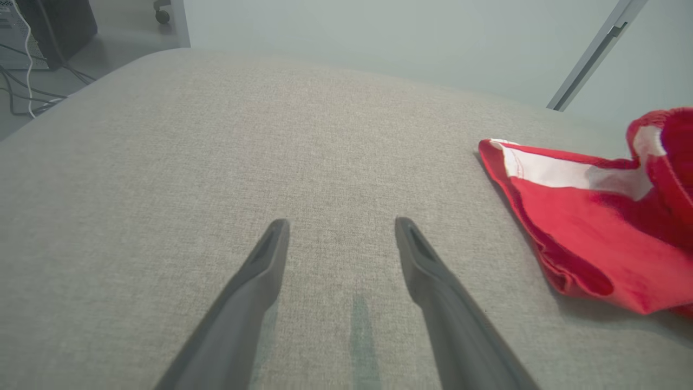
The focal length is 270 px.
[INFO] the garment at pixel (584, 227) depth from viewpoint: 18.7 cm.
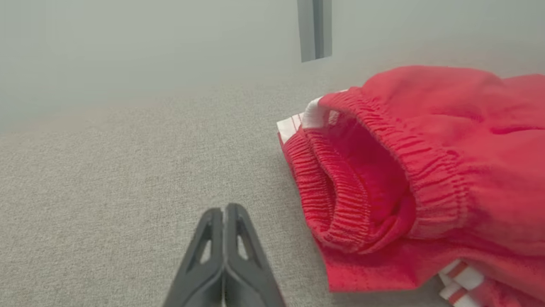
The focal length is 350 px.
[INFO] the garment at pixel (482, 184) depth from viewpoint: 15.1 cm.
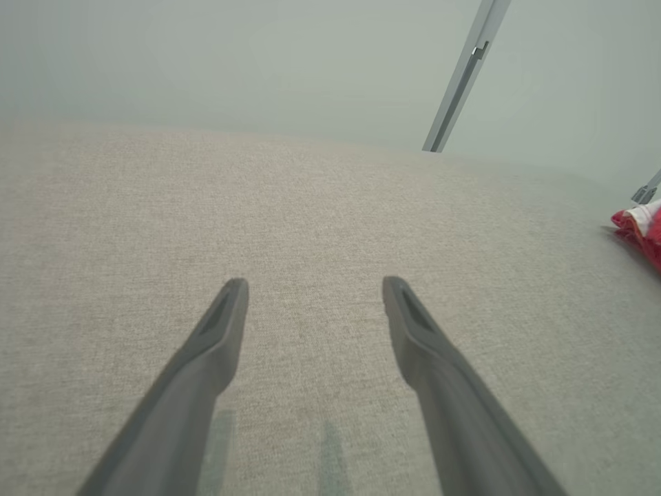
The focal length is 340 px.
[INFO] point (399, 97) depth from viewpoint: 70.6 cm.
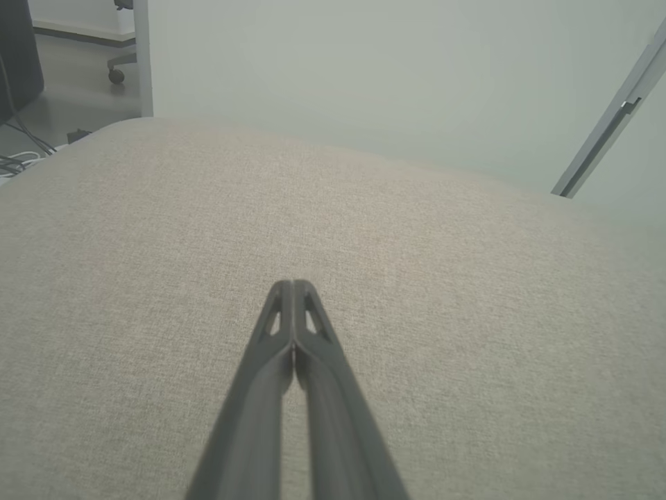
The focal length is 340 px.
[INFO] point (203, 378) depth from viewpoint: 18.1 cm.
